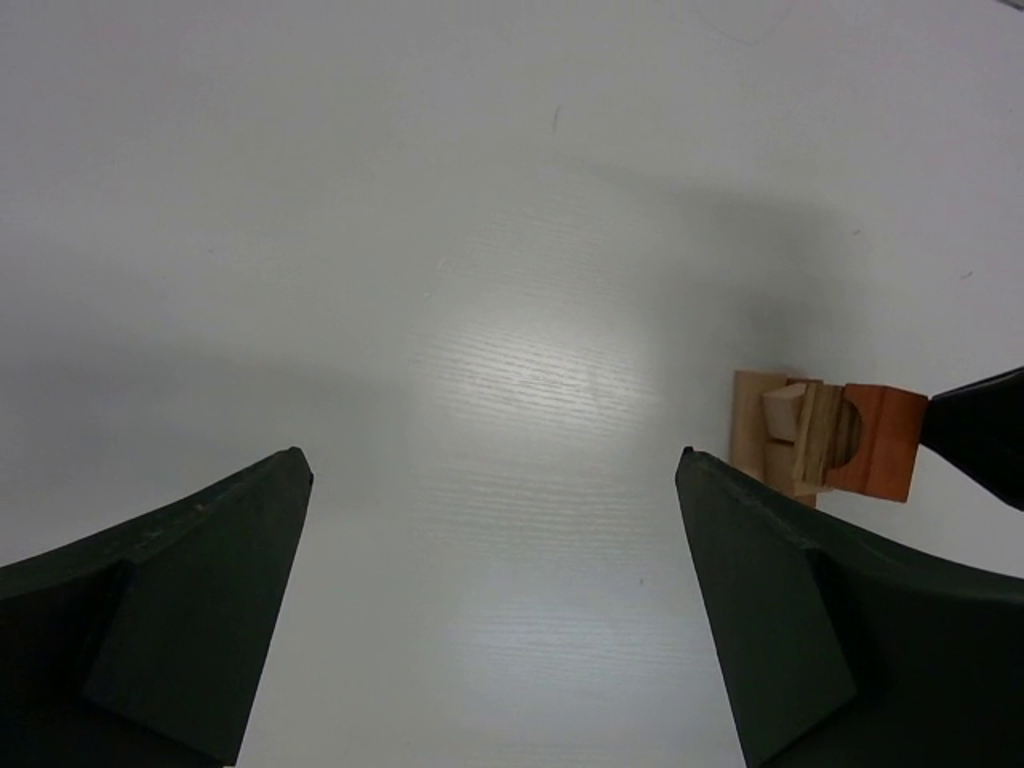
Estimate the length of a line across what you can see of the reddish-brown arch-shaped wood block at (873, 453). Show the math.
Actual size ≈ 5.7 cm
Endpoints: (865, 493), (887, 388)
Size in pixels = √((887 − 865)² + (493 − 388)²) = 107 px
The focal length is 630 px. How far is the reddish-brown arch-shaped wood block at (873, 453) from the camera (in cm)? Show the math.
Depth = focal length × actual size / size in pixels = 630 × 5.7 / 107 = 33.6 cm
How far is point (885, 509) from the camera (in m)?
0.460
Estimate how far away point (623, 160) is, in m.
0.395
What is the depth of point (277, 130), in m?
0.342
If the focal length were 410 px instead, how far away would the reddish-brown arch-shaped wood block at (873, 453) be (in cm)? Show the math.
Depth = focal length × actual size / size in pixels = 410 × 5.7 / 107 = 21.8 cm
